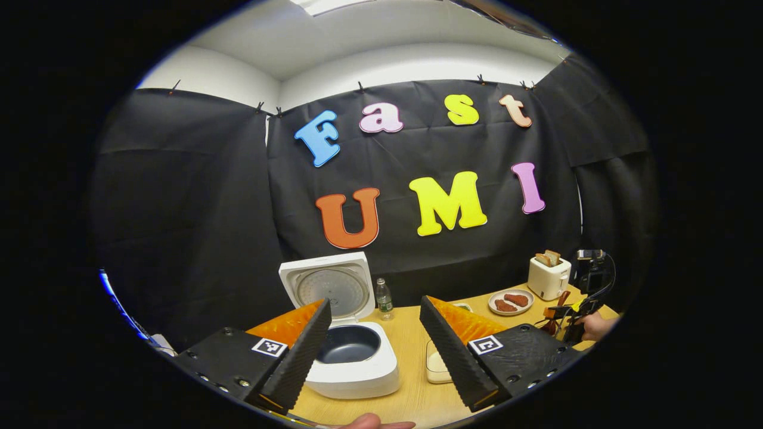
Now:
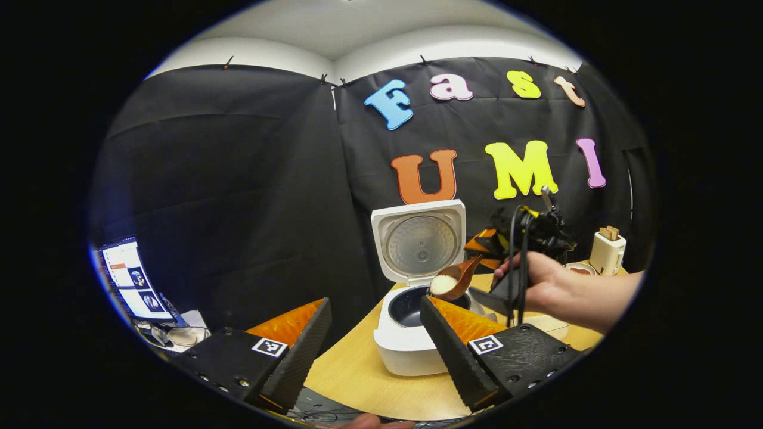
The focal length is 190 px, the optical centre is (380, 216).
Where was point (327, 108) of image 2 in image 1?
[259, 141]
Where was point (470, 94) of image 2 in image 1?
[399, 125]
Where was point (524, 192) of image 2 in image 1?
[450, 226]
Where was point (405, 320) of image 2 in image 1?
[326, 356]
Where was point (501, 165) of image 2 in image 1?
[425, 201]
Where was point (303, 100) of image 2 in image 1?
[235, 133]
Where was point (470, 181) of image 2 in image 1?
[392, 219]
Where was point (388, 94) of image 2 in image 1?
[318, 127]
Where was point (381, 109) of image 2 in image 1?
[310, 144]
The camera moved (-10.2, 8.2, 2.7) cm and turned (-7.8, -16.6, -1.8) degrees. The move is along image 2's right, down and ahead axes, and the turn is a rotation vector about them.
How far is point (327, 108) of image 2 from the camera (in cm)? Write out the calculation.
In image 1: (259, 141)
Lens distortion: too large to triangulate
Depth by eye ~ 86.2 cm
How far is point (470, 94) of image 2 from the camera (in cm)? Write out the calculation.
In image 1: (399, 125)
Lens distortion: too large to triangulate
Depth by eye ~ 68.1 cm
